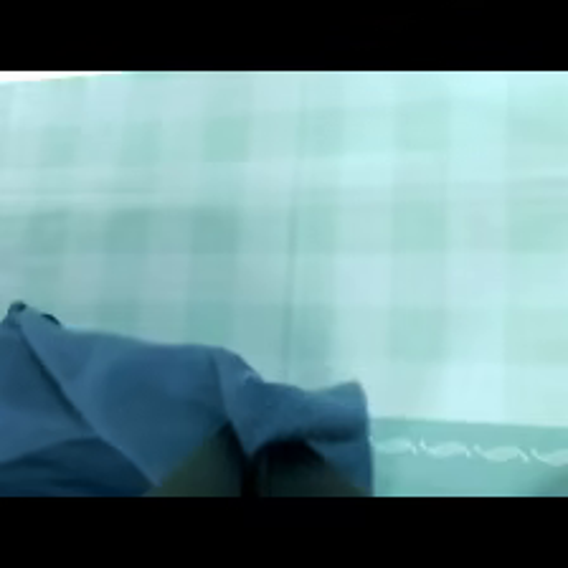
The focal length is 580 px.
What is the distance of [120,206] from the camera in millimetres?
507

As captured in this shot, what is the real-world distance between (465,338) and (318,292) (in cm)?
11.3

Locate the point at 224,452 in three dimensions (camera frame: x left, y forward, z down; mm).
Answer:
(6, 157, 37)

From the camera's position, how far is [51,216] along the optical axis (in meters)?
0.52

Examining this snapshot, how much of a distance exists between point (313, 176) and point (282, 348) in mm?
142

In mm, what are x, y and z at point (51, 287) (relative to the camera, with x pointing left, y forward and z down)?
(170, 508, -24)

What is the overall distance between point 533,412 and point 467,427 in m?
0.04

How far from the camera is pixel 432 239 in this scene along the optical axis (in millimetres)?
438

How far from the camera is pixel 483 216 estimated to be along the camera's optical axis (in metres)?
0.43

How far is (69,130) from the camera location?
0.54 meters

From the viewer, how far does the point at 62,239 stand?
513 millimetres

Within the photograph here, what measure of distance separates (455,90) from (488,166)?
0.226 ft

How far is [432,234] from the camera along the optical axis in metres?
0.44

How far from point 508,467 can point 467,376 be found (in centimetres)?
6.6

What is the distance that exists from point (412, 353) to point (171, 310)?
19.5cm

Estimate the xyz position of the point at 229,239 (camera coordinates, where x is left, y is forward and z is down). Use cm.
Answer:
(1.4, 48.0, -6.3)

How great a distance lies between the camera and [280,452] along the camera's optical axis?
15.7 cm

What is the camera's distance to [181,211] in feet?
1.62
